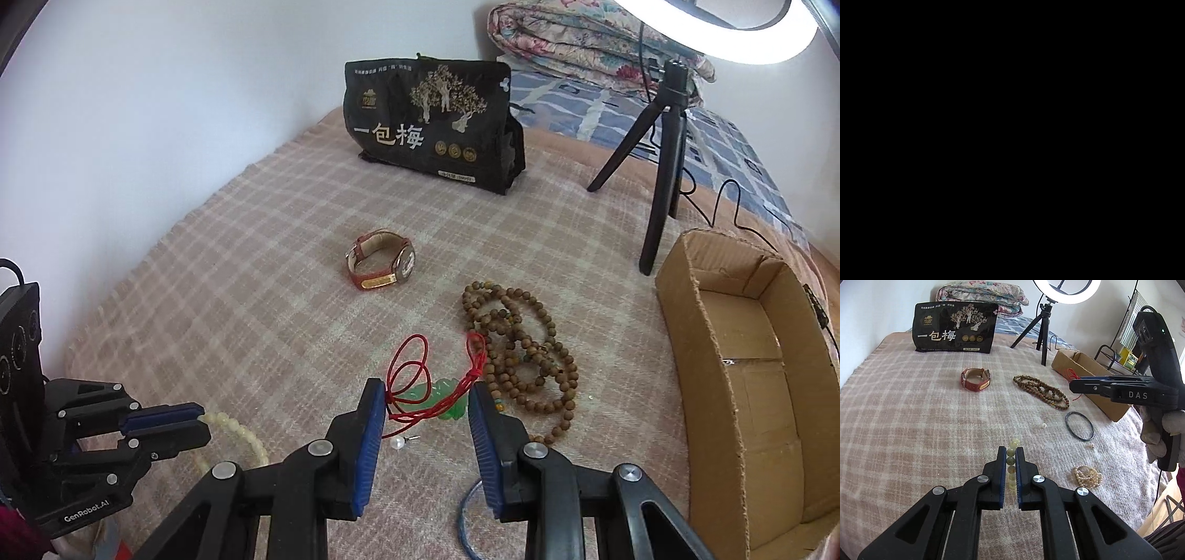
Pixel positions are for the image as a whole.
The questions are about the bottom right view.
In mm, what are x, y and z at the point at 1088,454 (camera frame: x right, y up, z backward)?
(131, -60, -219)

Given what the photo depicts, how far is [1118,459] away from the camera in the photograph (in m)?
0.224

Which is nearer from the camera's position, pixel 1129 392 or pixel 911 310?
pixel 1129 392

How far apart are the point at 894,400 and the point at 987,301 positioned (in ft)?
3.567

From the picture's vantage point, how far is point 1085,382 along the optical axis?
0.157 m

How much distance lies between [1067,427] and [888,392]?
13.70 inches

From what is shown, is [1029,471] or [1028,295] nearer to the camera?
[1029,471]

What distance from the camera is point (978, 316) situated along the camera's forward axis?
29.8 centimetres

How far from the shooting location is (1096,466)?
0.678ft

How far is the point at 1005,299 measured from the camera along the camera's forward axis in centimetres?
82.8

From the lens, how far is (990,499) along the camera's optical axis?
2.63 inches

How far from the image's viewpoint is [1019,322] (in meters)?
0.960

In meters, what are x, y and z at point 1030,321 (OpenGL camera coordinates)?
(0.181, 0.976, -1.165)

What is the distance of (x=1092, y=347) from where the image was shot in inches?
72.15

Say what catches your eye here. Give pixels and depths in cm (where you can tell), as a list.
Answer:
- bed [893, 412]: 17.3 cm
- pale bead bracelet [1012, 458]

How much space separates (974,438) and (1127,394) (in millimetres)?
190

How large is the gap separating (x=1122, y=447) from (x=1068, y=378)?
0.768 ft

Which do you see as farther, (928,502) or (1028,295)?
(1028,295)
